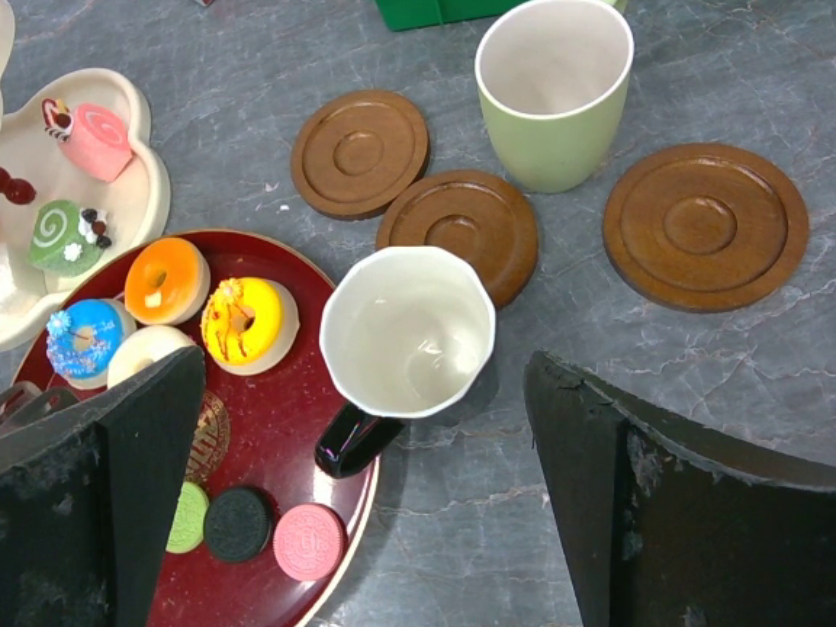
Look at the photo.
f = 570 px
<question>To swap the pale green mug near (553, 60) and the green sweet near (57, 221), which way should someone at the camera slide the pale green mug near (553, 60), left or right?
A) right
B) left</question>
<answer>B</answer>
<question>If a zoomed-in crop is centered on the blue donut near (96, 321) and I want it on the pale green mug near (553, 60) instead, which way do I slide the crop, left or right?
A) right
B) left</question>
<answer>A</answer>
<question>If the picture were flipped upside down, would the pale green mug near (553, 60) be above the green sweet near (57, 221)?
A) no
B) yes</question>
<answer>A</answer>
